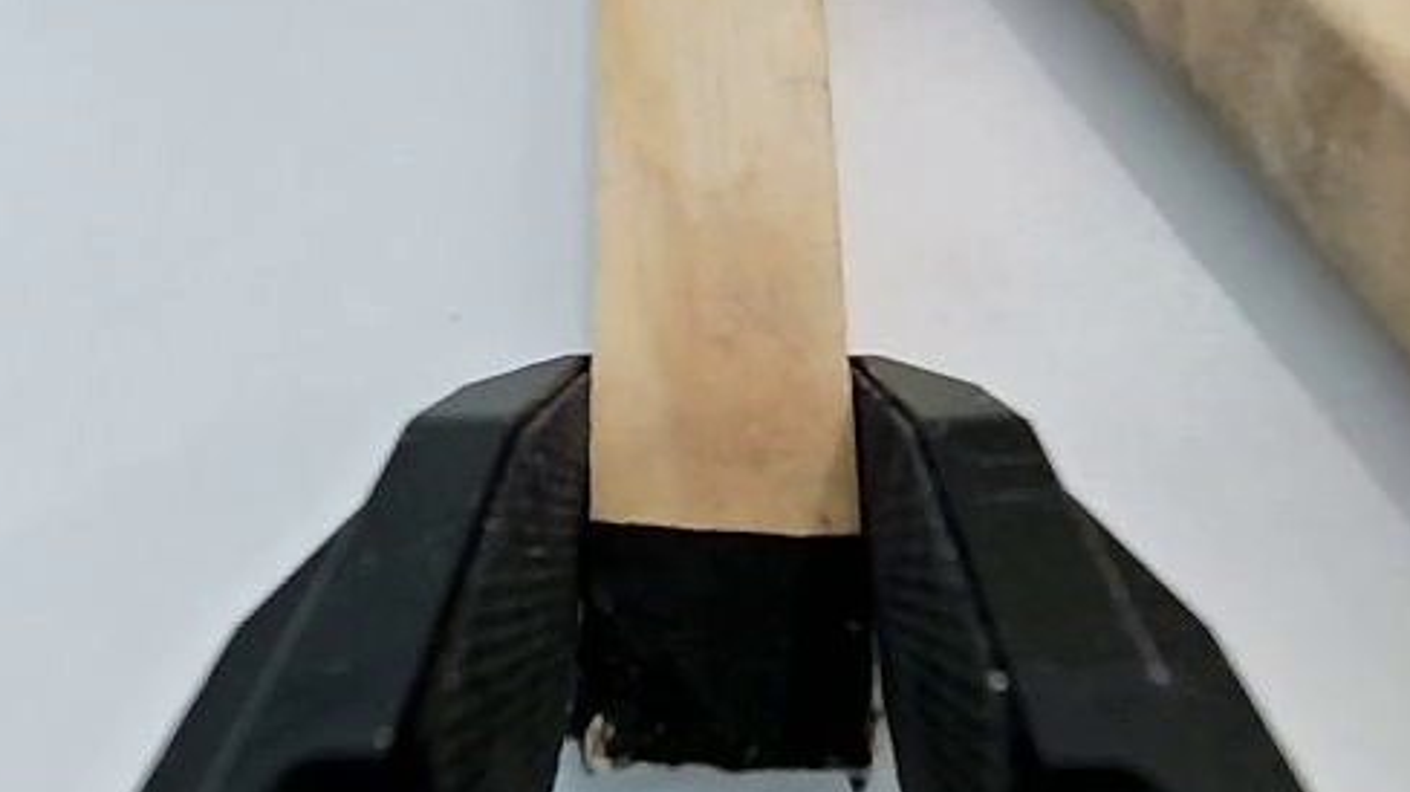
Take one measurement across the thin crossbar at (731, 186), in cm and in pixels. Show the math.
Actual size: about 2.6 cm
Opposite edges: (599, 186), (836, 186)
Size in the image = 836 - 599 = 237 px
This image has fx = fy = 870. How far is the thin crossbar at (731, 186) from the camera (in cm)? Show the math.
Depth = focal length * actual size / size in the image = 870 * 2.6 / 237 = 9.5 cm
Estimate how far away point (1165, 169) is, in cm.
10.7
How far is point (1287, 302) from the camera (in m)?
0.10
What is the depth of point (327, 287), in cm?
11.0
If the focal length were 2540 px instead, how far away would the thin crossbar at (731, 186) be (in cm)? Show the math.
Depth = focal length * actual size / size in the image = 2540 * 2.6 / 237 = 27.9 cm
